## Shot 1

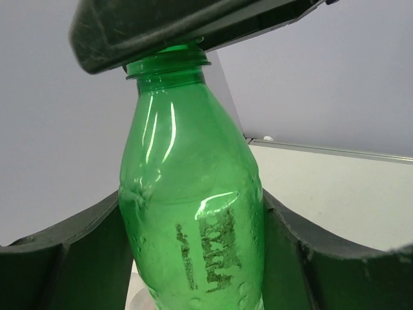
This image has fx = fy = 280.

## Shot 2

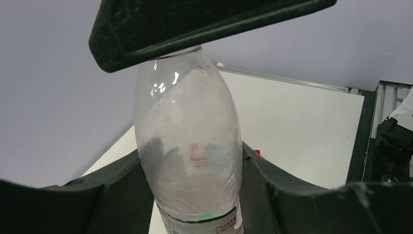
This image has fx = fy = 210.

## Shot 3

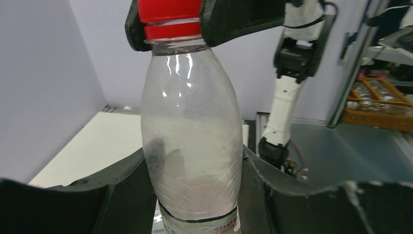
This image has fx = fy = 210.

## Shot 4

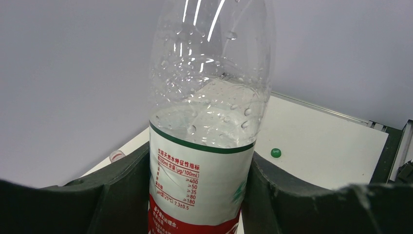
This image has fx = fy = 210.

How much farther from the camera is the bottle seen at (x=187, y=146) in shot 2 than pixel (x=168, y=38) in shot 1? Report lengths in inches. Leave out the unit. 0.8
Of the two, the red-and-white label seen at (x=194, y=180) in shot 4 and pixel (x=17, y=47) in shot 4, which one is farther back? pixel (x=17, y=47) in shot 4
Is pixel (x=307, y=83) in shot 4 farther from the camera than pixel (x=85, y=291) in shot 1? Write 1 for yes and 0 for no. 1
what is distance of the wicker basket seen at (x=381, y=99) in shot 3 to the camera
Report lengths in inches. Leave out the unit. 35.4
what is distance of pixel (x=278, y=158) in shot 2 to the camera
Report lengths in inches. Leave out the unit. 23.2
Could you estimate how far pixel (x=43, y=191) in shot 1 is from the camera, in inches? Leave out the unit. 23.8
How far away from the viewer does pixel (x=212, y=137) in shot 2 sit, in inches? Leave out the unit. 3.7
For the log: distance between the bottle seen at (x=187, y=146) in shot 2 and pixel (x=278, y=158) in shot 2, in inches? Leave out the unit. 21.6
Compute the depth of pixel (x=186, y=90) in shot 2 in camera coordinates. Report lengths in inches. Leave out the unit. 3.4
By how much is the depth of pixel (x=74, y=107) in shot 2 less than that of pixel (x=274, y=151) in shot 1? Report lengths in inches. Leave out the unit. 12.6
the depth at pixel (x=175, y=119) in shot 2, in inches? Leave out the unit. 3.5
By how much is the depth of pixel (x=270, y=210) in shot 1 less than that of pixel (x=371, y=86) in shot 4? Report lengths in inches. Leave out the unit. 22.4
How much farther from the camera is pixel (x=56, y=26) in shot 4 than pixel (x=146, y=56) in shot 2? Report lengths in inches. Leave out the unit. 16.9
